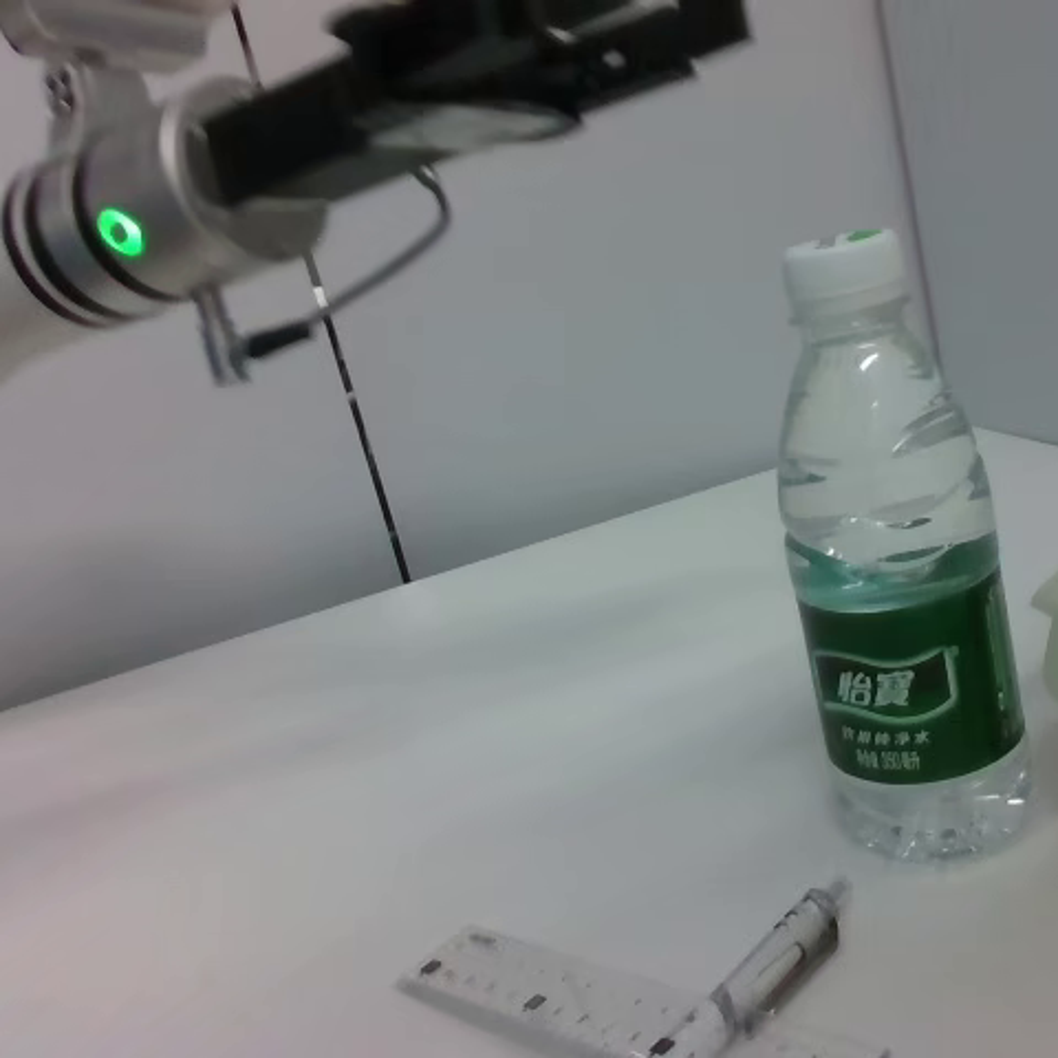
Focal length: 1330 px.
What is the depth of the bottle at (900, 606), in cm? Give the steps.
True span ≈ 17.7 cm
Endpoints: (846, 234), (938, 859)
Span in pixels = √((938 − 846)² + (859 − 234)²) = 632 px
Distance = focal length × true span / span in pixels = 1330 × 17.7 / 632 = 37.2 cm
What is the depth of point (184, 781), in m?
0.553
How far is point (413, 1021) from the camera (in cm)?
36.5
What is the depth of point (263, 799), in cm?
52.1
